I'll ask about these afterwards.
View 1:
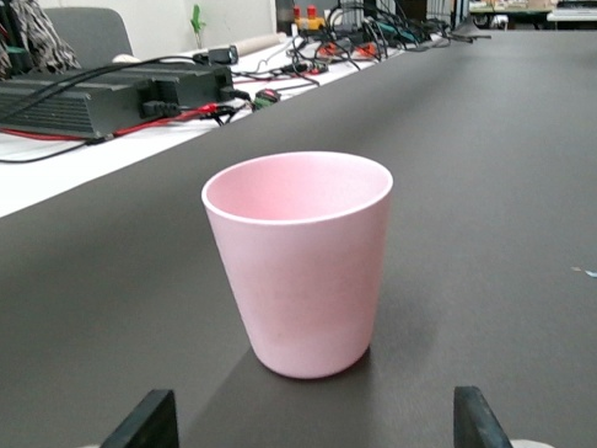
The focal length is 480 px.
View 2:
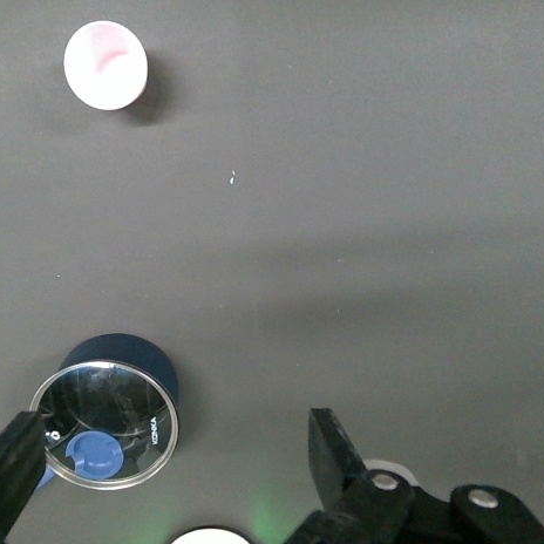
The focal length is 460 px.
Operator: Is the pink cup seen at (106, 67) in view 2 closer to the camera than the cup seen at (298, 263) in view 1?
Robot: no
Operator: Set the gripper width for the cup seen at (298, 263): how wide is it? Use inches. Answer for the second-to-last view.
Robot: 2.5
